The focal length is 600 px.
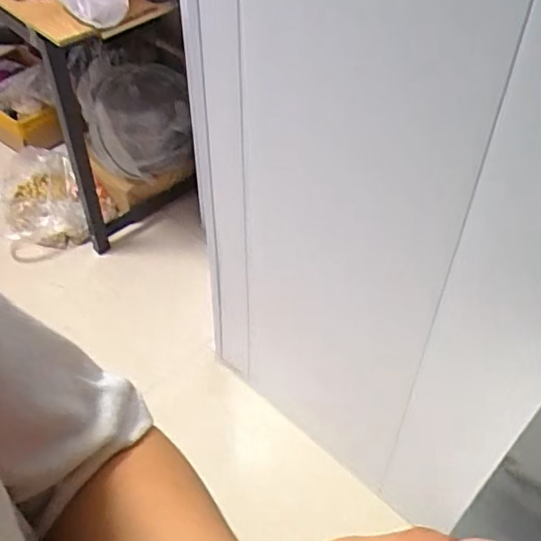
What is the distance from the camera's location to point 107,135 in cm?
188.7

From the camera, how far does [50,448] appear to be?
0.284 meters

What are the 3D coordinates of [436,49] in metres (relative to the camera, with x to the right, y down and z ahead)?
(0.224, -0.300, 0.804)

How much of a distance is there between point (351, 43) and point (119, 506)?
738 millimetres

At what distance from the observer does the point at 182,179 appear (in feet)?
6.401

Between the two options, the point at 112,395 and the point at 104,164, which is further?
the point at 104,164

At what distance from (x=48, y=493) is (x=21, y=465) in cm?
2.7

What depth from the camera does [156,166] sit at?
195.2 cm

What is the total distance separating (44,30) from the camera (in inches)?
56.87

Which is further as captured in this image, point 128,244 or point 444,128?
point 128,244

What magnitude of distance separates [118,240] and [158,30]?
2.421 ft

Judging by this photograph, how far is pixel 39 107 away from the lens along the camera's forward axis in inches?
88.44

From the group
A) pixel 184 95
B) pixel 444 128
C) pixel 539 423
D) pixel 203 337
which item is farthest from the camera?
pixel 184 95

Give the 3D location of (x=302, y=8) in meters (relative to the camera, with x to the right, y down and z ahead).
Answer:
(0.045, -0.371, 0.830)

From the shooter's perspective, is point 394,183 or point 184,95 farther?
point 184,95

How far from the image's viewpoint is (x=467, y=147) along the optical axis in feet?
3.349

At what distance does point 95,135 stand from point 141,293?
542mm

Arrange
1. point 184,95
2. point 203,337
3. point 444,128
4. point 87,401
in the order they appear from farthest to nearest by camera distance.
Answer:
point 184,95 → point 203,337 → point 444,128 → point 87,401

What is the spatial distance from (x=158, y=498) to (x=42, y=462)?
5.6 centimetres

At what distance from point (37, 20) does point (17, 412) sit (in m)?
1.482

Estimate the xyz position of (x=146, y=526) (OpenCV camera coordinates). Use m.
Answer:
(-0.052, 0.107, 0.261)

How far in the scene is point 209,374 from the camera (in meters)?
1.720

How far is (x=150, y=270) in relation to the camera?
192.2cm
